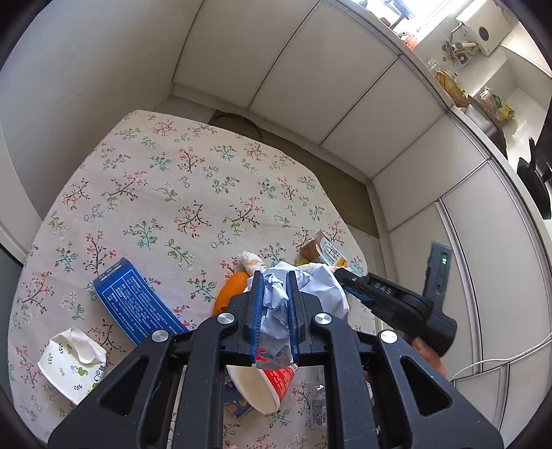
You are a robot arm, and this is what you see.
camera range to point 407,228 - 85 centimetres.
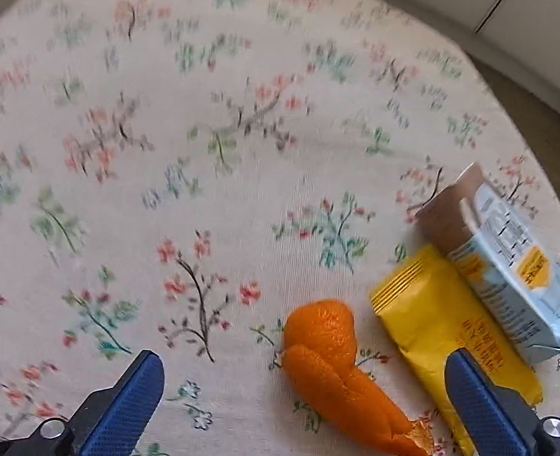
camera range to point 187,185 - 18 centimetres.
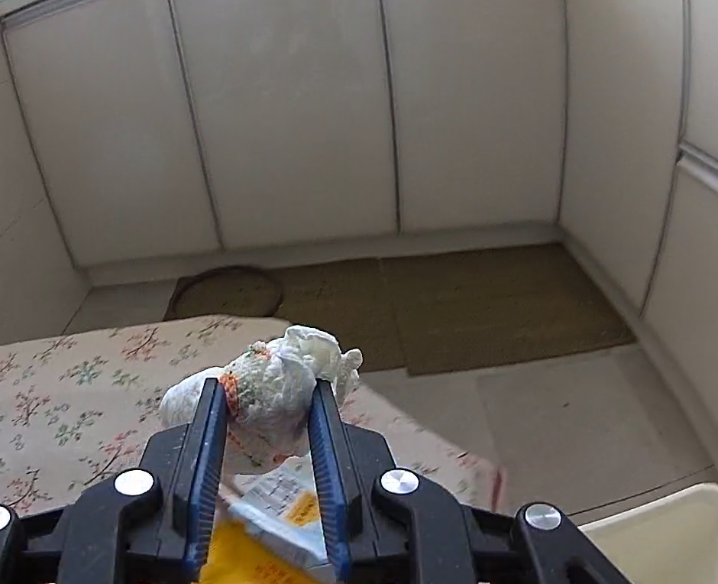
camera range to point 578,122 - 89 centimetres.
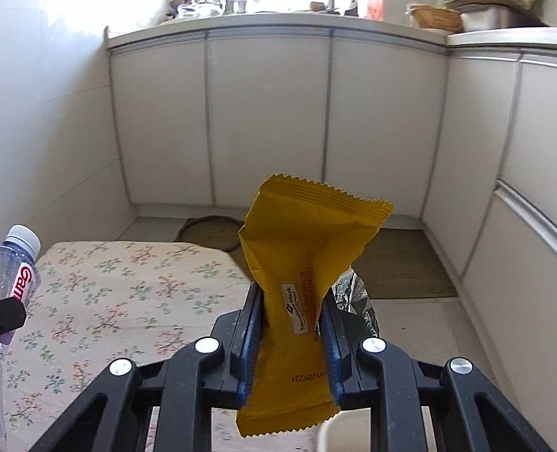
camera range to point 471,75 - 60 centimetres.
